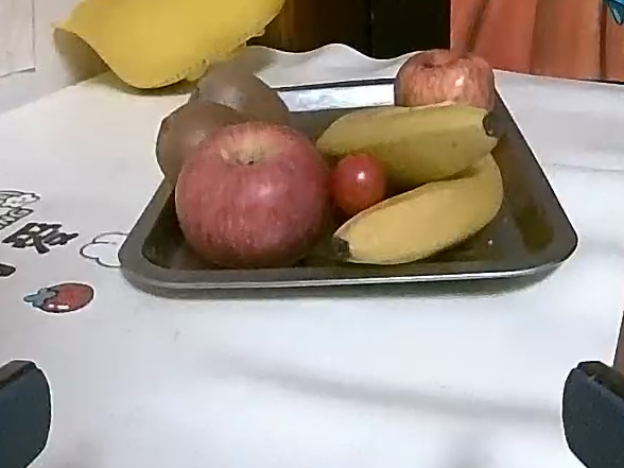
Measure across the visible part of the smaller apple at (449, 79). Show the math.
Physical size ≈ 6.0 cm
Edge pixels: (396, 77), (494, 81)
Size in the image = √((494 - 396)² + (81 - 77)²) = 98 px
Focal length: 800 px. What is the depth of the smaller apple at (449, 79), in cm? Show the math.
Distance from the camera = focal length · physical size / size in the image = 800 · 6.0 / 98 = 49.0 cm
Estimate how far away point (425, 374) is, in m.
0.279
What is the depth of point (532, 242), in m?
0.355
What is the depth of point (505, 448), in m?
0.237
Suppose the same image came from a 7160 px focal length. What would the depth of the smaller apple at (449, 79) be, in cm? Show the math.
Distance from the camera = focal length · physical size / size in the image = 7160 · 6.0 / 98 = 438.4 cm
